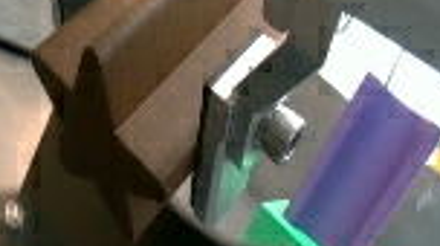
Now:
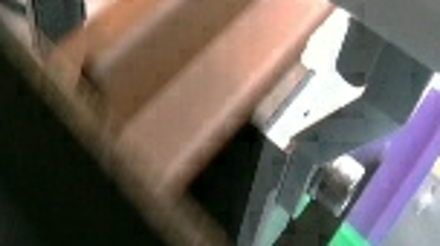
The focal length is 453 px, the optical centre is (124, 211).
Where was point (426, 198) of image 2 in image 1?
[426, 197]
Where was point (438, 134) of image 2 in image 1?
[408, 163]
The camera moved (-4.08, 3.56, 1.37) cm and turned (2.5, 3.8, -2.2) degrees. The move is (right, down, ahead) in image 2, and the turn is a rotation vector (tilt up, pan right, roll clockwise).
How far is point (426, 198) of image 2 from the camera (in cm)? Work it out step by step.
Same point in image 1: (426, 197)
Lens distortion: small
Without the rotation = (426, 197) rotated by (-2.5, -3.8, 2.2) degrees = (384, 228)
Shift in x = 384 − 426 = -42 px
Pixels from centre = 384 − 124 = 260 px
Depth = (focal length × move right − pixels from centre × move ahead) ÷ shift = (453 × (-4.08) − 260 × 1.37) ÷ (-42) = (-1848.24 − 356.2) ÷ (-42) = -2204.44 ÷ (-42) = 52.5 cm
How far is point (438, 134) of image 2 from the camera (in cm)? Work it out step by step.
Same point in image 1: (408, 163)
Lens distortion: small, but non-square pixels can throw off triangulation
Estimated depth ≈ 30.9 cm
